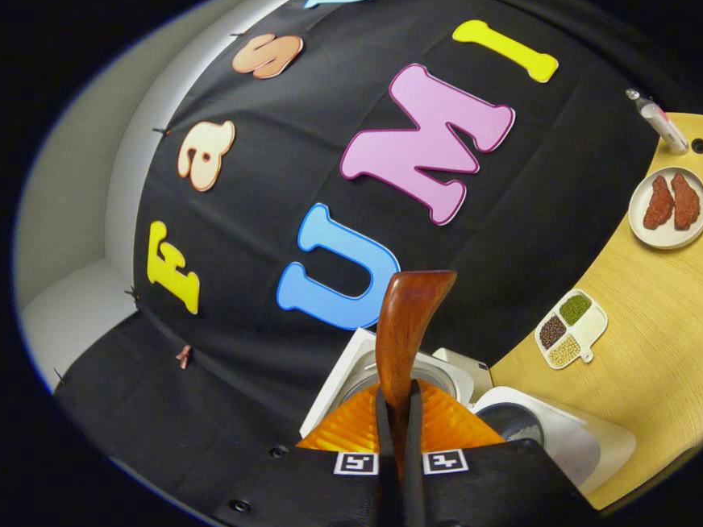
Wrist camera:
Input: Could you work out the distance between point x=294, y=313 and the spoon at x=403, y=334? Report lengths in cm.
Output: 63.3 cm.
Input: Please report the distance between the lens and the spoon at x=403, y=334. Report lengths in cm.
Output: 10.4 cm.
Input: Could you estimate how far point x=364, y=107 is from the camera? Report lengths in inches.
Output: 19.5 in.
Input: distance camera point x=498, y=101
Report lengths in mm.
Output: 403 mm.
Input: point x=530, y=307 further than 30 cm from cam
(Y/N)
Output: Y.
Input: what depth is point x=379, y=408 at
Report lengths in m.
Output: 0.101 m.
